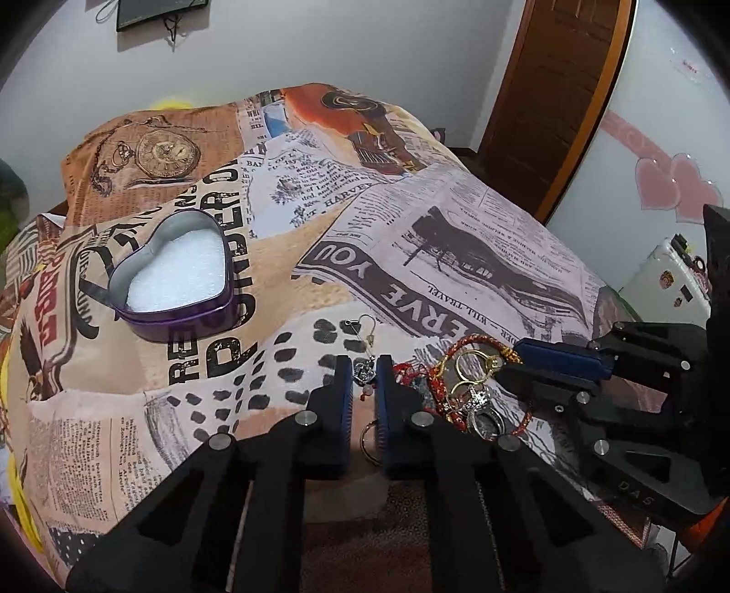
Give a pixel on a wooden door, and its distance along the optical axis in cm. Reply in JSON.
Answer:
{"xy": [555, 91], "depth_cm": 110.1}

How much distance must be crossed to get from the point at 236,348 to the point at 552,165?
1950 millimetres

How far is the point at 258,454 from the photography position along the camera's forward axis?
0.215 ft

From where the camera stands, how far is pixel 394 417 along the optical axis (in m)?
0.082

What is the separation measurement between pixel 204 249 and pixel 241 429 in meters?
0.130

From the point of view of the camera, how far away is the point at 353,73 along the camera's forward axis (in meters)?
1.122

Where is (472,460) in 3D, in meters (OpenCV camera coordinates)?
(0.029, 0.045, 0.061)

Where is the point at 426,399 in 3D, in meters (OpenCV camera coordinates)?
(0.028, 0.048, 0.120)

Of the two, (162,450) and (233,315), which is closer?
(162,450)

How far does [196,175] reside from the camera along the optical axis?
380 mm

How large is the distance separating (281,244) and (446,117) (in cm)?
195.6

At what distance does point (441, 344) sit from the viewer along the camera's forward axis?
0.474ft

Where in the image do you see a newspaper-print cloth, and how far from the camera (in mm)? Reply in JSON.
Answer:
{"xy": [456, 255], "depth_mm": 209}

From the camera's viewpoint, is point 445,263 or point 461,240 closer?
point 445,263

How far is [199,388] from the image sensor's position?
0.139m

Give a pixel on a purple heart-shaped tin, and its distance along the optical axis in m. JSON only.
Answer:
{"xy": [175, 278], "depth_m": 0.160}

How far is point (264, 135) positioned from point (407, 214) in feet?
1.510

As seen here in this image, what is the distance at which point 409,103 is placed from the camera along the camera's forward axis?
142.4cm

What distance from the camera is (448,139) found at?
180.4cm

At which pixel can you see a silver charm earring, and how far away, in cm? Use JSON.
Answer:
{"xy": [363, 368], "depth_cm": 12.9}

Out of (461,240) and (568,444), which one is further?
(461,240)
